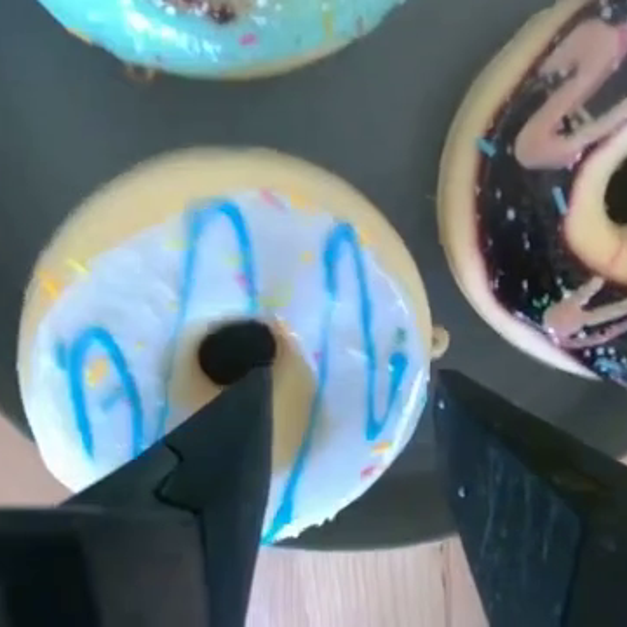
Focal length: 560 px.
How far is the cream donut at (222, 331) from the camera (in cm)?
10.0
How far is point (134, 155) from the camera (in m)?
0.120
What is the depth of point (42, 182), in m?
0.120
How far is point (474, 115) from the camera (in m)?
0.107
